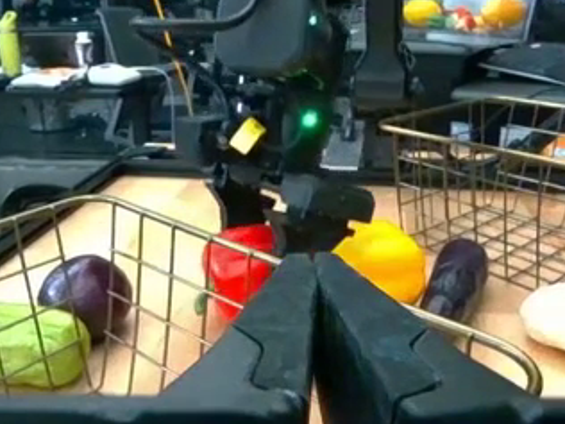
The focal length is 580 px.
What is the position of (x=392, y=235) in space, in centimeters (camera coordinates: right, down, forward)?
(8.5, 1.8, 45.8)

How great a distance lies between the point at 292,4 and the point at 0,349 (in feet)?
0.942

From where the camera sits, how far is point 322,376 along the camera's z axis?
9.3cm

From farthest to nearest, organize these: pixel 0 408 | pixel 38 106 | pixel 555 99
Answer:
pixel 38 106 → pixel 555 99 → pixel 0 408

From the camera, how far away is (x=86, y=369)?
0.400 m

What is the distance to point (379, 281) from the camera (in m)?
0.433

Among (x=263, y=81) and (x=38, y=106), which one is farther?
(x=38, y=106)

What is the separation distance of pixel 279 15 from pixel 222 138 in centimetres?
9.1

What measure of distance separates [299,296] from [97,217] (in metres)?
0.647

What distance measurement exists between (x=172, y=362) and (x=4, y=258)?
0.846 feet

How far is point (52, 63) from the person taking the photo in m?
2.114

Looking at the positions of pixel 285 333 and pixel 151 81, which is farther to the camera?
pixel 151 81

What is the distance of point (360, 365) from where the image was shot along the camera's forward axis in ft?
0.245

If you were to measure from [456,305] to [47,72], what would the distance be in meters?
1.996

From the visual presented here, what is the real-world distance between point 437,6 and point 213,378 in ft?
3.695

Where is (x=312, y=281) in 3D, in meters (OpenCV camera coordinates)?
(0.005, 0.011, 0.093)

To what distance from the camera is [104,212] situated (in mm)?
713

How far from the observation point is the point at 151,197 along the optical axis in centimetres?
74.9

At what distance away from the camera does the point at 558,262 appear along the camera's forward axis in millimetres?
571

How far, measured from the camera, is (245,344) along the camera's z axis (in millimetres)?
70

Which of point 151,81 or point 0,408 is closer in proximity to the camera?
point 0,408

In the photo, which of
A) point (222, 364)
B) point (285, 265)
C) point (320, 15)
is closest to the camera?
point (222, 364)

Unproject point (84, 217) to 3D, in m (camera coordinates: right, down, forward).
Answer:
(-0.239, 0.006, 0.693)
